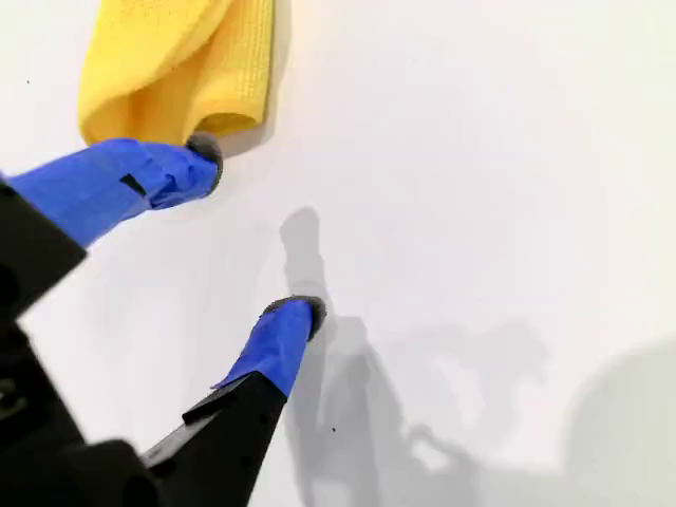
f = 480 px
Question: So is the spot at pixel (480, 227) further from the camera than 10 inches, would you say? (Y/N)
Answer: N.

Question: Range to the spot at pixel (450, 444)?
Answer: Approx. 5.5 inches.

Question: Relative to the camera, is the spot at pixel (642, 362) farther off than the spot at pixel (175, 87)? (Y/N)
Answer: N.

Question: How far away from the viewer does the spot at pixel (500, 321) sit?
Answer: Approx. 5.3 inches.

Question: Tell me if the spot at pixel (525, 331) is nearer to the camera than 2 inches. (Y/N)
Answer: N.

